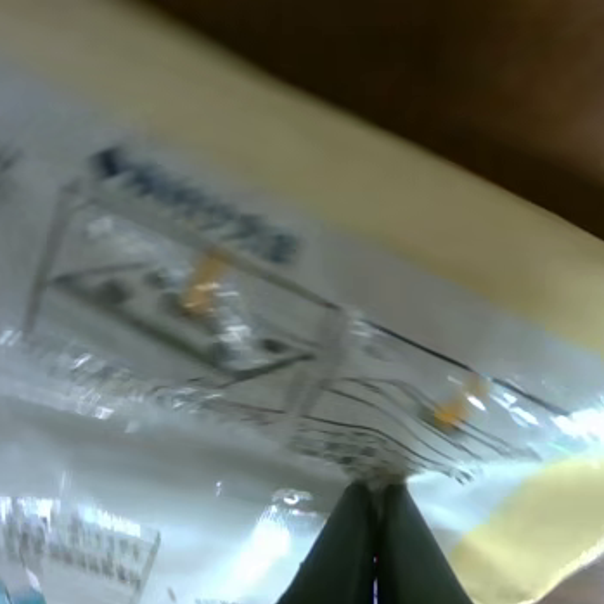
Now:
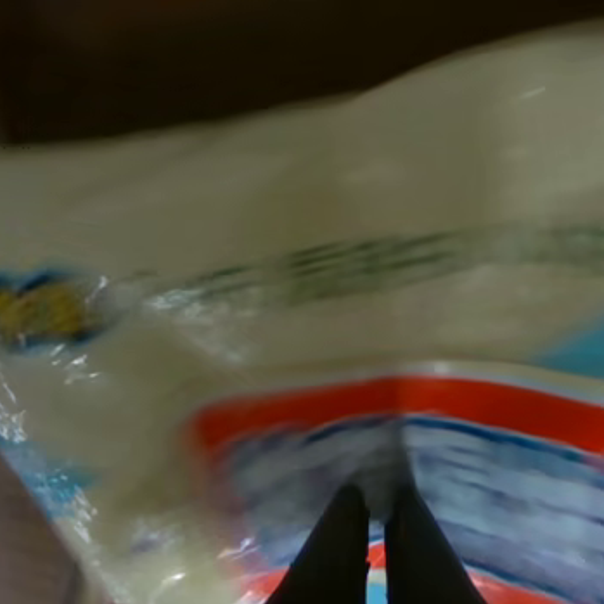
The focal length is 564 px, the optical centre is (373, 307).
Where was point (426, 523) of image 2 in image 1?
on the gripper
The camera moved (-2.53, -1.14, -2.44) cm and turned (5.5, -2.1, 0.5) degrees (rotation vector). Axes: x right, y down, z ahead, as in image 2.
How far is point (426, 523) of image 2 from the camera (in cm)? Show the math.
In image 1: it moves with the camera, so can't triangulate
Estimated depth ≈ 7.7 cm
